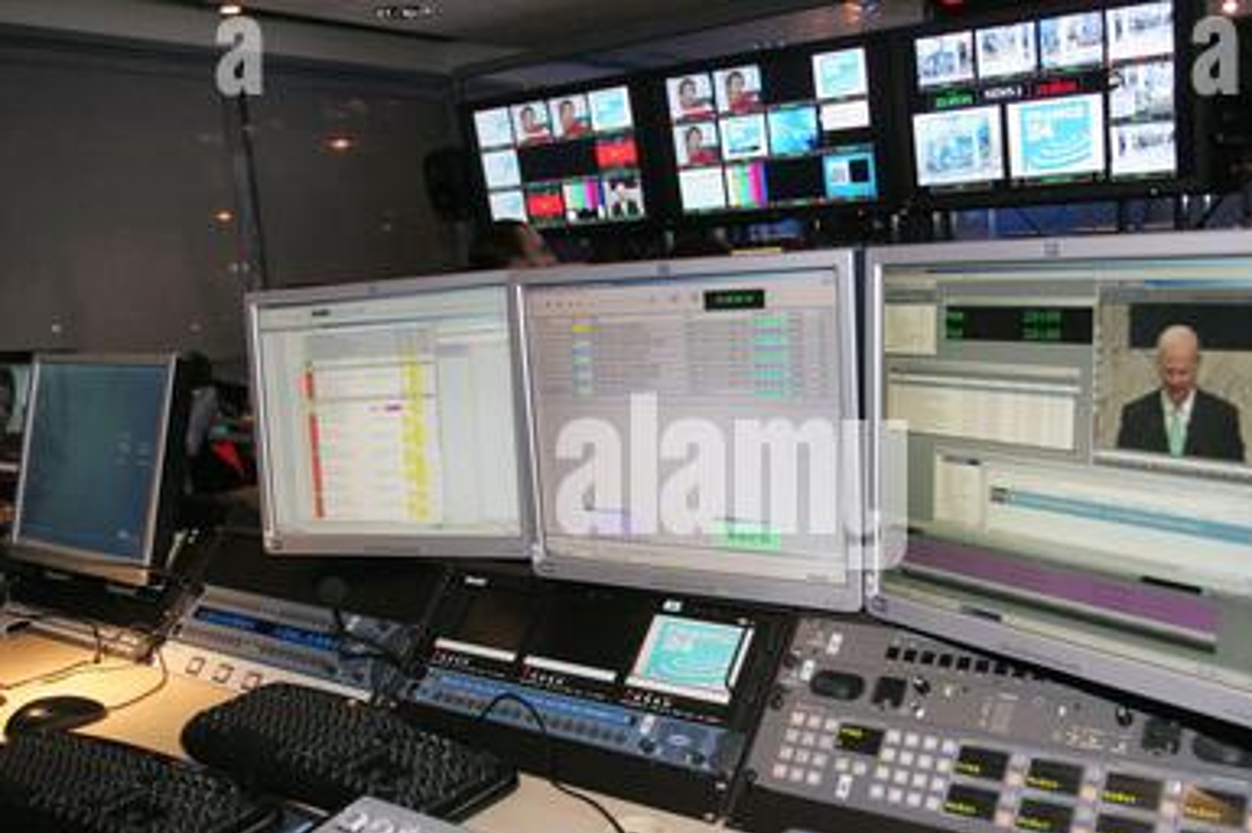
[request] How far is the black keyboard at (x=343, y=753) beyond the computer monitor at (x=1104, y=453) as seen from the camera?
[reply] About 0.28 m.
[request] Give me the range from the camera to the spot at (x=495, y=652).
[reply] About 1.78 m from the camera.
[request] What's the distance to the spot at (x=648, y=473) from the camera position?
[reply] It's about 1.70 m away.
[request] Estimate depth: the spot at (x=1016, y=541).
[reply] It's about 1.44 m away.
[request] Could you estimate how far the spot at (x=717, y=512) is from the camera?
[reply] Looks like 1.66 m.
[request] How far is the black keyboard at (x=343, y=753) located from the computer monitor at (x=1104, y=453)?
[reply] I'd say 0.78 m.
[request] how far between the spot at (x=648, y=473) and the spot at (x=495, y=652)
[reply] Looks like 0.26 m.
